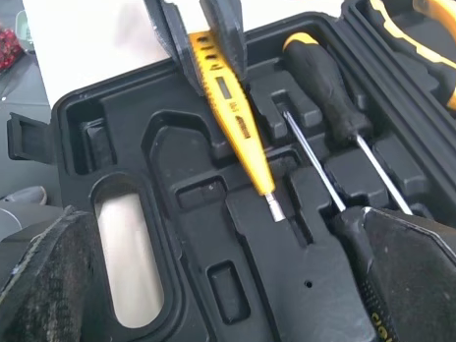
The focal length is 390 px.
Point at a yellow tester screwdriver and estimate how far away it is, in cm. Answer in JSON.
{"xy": [217, 78], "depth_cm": 22.6}
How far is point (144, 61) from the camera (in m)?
0.29
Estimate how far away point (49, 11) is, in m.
0.35
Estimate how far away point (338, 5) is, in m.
0.30
